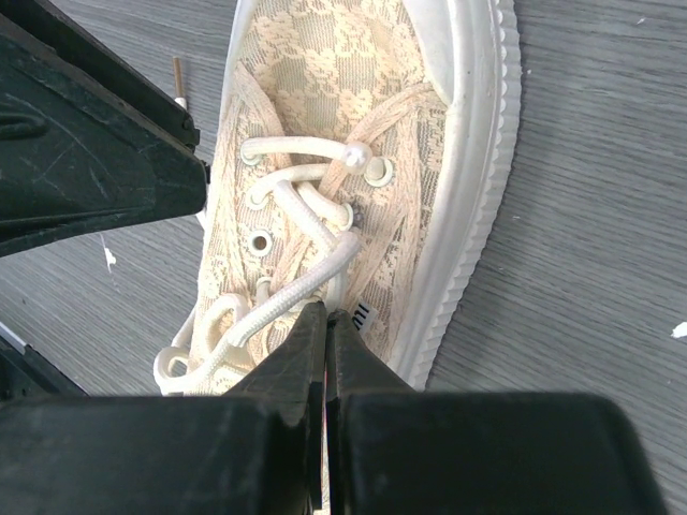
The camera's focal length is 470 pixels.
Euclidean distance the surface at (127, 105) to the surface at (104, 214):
23 mm
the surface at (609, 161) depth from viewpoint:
149 mm
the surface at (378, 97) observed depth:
149 mm
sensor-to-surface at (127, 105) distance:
93 mm
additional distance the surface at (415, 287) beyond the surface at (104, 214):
42 mm
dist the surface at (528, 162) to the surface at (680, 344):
75 mm
